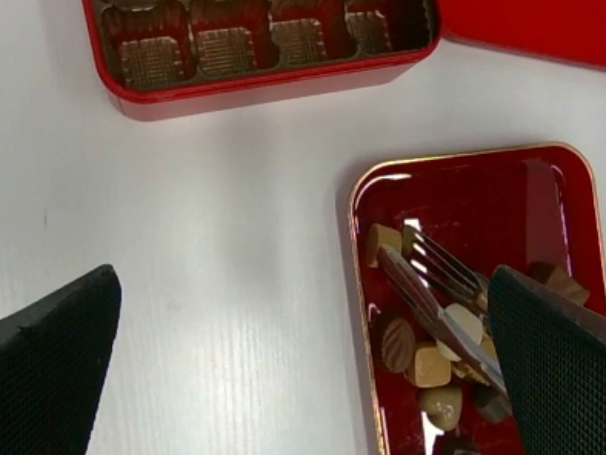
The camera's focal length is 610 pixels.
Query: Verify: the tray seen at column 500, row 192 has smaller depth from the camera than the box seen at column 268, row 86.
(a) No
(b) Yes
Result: (a) No
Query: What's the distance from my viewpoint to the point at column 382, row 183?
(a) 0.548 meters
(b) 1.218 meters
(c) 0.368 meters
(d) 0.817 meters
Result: (c) 0.368 meters
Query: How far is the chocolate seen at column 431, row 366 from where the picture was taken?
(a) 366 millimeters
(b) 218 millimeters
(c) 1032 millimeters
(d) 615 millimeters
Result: (a) 366 millimeters
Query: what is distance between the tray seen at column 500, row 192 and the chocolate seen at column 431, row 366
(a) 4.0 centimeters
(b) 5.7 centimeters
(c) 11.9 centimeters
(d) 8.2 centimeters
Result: (c) 11.9 centimeters
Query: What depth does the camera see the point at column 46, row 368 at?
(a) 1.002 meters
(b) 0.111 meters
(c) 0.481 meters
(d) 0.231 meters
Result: (b) 0.111 meters
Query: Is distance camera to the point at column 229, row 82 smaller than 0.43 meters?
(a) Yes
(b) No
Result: (a) Yes
